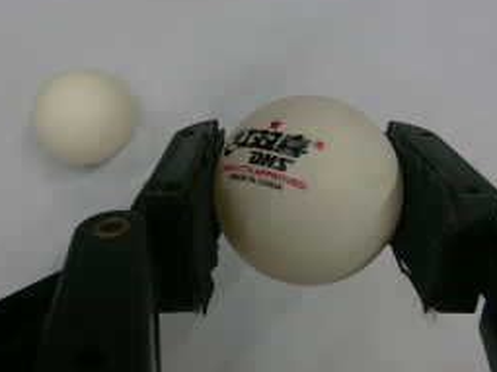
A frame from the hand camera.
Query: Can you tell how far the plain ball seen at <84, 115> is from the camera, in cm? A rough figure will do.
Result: 16 cm, roughly.
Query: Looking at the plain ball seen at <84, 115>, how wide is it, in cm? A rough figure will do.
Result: Around 4 cm across.
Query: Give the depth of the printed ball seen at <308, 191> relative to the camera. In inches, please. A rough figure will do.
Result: Approximately 3 in.
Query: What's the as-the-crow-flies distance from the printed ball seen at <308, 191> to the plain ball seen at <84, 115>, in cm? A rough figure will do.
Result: They're about 12 cm apart.
